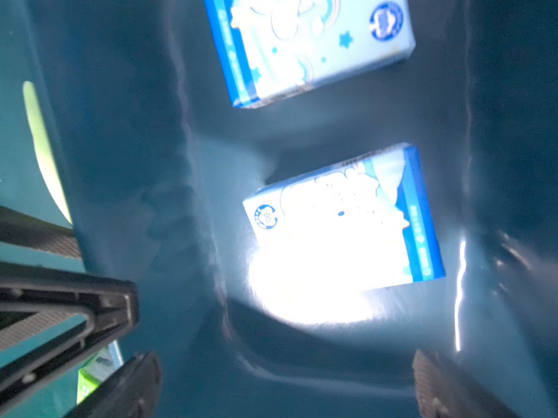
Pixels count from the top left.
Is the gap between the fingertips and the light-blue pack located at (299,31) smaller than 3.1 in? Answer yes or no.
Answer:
no
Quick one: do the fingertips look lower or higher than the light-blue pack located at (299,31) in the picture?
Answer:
lower
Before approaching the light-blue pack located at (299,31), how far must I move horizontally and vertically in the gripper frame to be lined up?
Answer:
0.1 in to the right, 3.9 in up
